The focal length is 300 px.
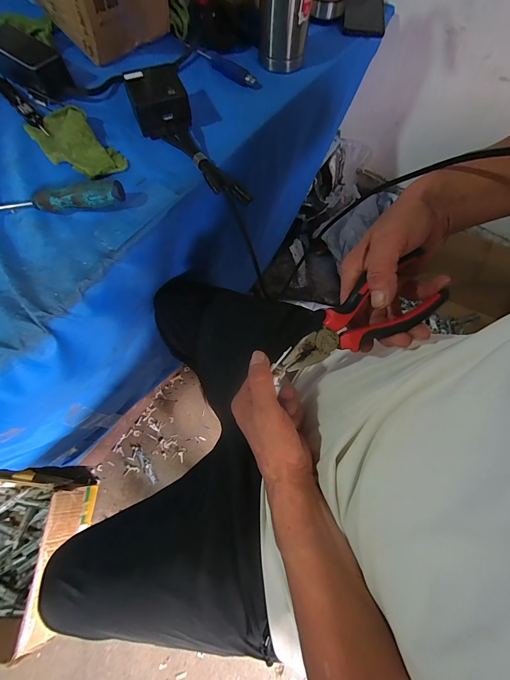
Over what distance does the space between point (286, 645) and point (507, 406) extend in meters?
0.297

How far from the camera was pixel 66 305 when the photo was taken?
343 millimetres

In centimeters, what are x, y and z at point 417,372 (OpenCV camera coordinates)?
(13.8, 2.8, 25.7)

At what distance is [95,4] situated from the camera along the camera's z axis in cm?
43.8

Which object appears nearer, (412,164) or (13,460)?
(13,460)

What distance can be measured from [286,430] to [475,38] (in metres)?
0.821

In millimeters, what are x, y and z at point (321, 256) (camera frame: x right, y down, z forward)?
(218, -272, 984)

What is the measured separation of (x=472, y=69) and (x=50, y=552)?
1.302m

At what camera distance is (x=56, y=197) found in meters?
0.366

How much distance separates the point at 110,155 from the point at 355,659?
0.582 m

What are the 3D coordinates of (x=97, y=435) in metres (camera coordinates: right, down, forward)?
(-0.366, 0.222, 0.701)

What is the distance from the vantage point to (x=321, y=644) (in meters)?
0.213

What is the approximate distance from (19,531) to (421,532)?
0.958 metres

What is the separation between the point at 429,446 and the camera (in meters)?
0.215

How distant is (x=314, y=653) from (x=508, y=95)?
3.095 ft

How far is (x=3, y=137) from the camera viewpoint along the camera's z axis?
431 millimetres

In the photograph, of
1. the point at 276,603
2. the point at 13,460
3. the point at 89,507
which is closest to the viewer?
the point at 276,603

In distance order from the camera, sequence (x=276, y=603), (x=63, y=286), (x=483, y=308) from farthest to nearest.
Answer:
(x=483, y=308) > (x=63, y=286) > (x=276, y=603)

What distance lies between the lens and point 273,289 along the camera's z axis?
41.69 inches

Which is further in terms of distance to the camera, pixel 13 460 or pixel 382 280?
pixel 13 460

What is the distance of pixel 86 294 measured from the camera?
1.169 feet

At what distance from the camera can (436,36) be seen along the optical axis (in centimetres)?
60.2

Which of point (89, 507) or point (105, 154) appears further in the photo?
point (89, 507)
